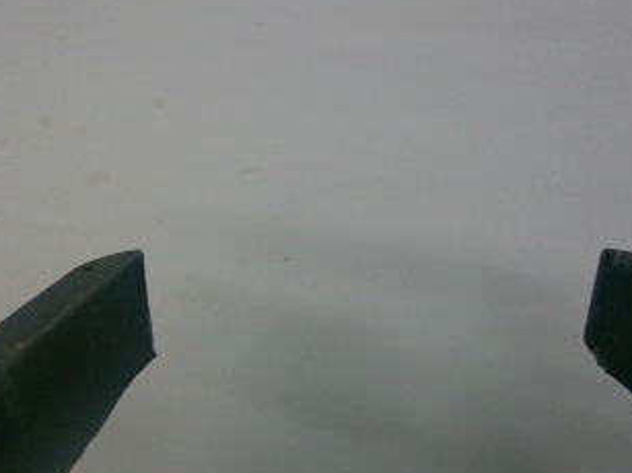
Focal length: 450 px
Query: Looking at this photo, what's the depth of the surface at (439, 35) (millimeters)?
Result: The camera is 208 millimeters from the surface at (439, 35).
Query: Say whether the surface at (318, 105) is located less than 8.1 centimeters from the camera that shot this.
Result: no
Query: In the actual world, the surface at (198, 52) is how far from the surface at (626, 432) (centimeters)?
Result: My estimate is 22.4 centimeters.
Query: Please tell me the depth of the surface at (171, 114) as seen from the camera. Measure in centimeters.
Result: It's 19.6 centimeters away.
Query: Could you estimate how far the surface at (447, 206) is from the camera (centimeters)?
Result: Around 15.3 centimeters.
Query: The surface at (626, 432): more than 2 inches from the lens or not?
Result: yes
